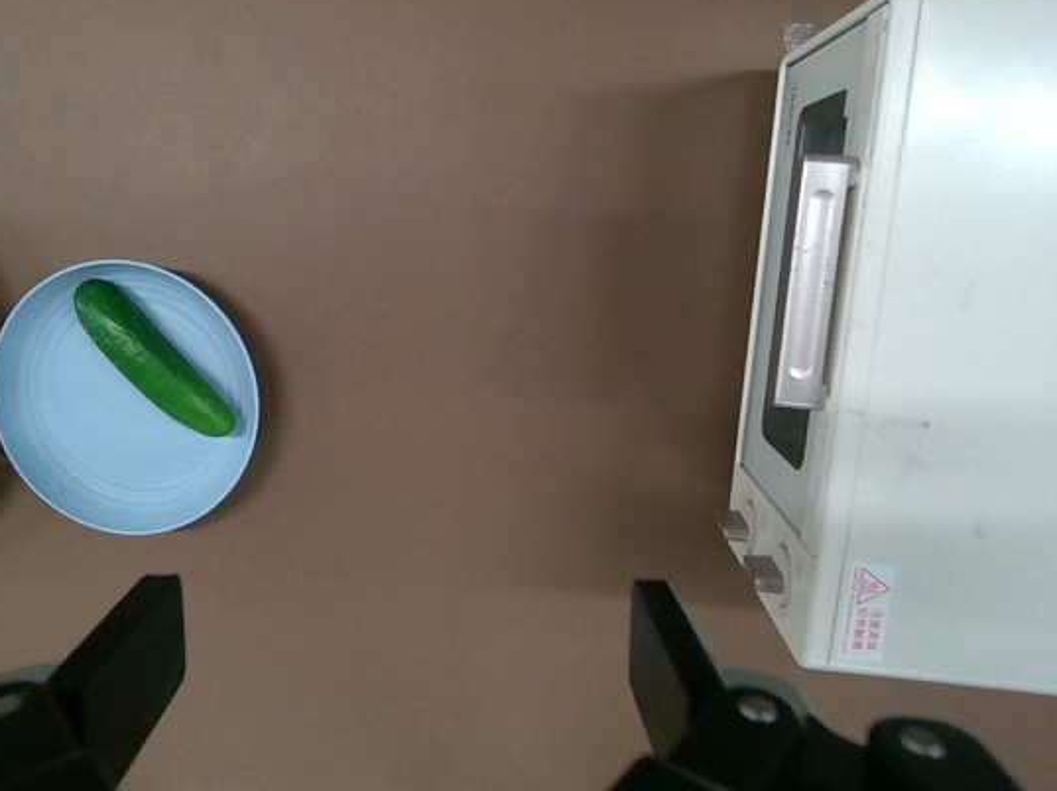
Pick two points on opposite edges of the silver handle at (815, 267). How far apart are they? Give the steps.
True size ≈ 13.2 cm
Edge pixels: (797, 406), (831, 157)
Size in pixels = √((831 − 797)² + (406 − 157)²) = 251 px
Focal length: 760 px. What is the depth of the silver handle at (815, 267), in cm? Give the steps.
Depth = focal length × true size / size in pixels = 760 × 13.2 / 251 = 40.0 cm
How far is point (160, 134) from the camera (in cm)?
60.4
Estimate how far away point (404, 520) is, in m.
0.634
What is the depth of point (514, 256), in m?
0.598
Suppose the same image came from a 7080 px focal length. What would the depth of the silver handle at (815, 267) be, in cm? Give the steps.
Depth = focal length × true size / size in pixels = 7080 × 13.2 / 251 = 372.3 cm
